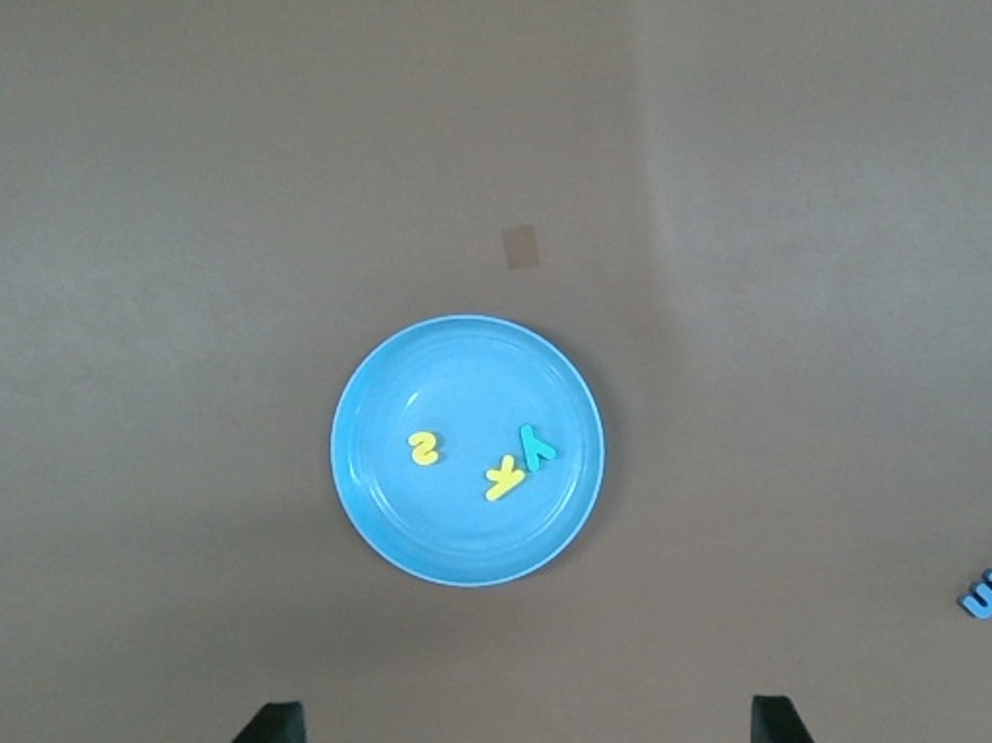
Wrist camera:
vertical error from the gripper's centerline to the blue plate at pixel column 460, row 380, wrist view ... Up 0.063 m
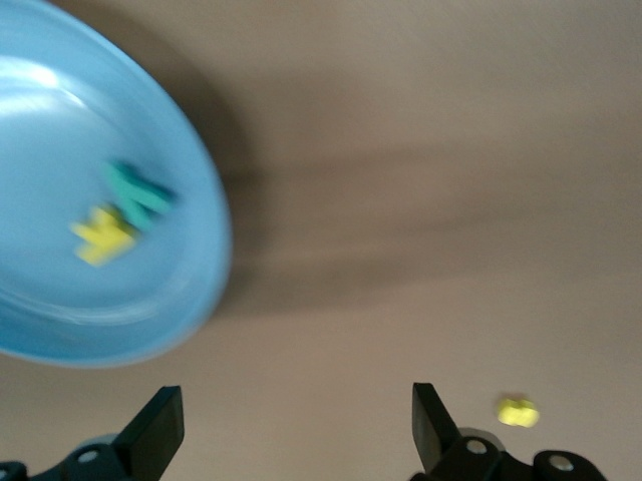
vertical error from the gripper's centerline to the blue plate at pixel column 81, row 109, wrist view ... Up 0.125 m
